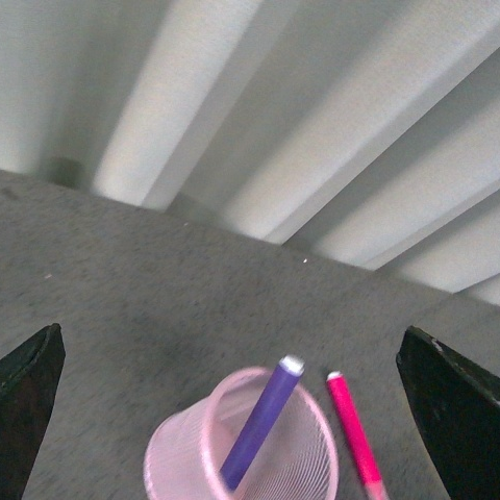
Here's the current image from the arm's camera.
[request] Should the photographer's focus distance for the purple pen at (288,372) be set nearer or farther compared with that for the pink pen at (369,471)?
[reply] nearer
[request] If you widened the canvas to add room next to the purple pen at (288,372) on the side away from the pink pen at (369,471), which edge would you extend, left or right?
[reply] left
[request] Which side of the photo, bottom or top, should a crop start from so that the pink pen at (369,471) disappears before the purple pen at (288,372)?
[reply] bottom
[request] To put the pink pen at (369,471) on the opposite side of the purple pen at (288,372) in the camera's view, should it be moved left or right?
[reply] left
